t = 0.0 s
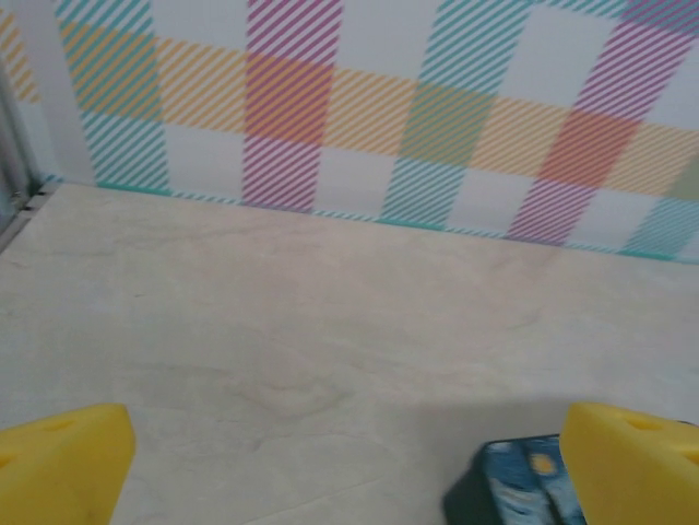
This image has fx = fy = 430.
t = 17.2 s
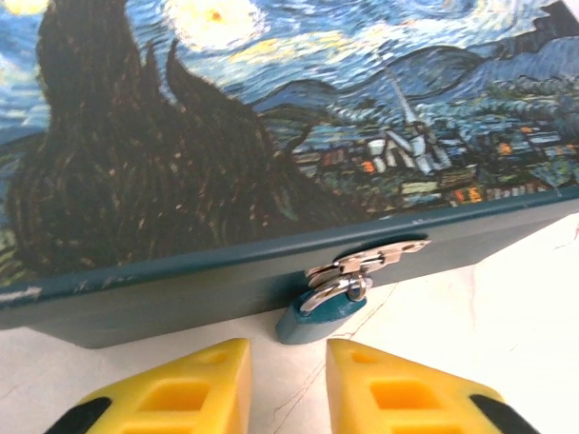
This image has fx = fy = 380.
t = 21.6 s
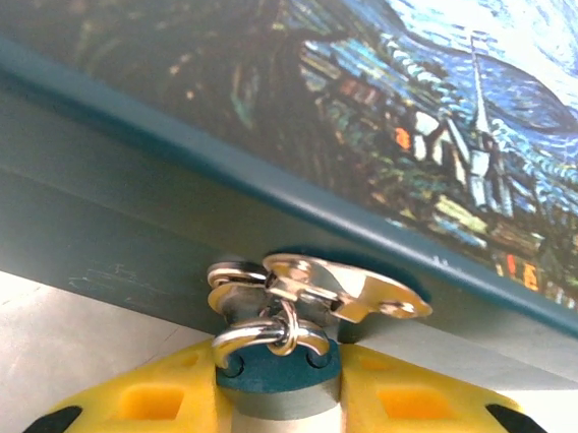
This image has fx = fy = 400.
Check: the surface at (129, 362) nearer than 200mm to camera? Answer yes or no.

Yes

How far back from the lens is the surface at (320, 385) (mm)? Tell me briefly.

76mm.

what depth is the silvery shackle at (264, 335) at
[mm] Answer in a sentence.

The depth is 67mm.

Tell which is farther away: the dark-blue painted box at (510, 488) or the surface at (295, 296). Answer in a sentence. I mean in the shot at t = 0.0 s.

The surface at (295, 296) is further.

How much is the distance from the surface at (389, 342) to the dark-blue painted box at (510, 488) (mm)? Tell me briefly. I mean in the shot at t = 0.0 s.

175mm

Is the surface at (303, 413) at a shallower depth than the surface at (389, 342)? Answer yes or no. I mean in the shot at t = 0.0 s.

Yes

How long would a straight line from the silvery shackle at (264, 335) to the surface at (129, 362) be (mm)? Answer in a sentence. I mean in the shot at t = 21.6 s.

It comes to 46mm.

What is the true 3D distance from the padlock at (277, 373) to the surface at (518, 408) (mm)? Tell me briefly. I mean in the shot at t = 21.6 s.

Estimated: 40mm.

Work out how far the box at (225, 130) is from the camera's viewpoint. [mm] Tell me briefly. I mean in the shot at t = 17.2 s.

Looks like 74mm.

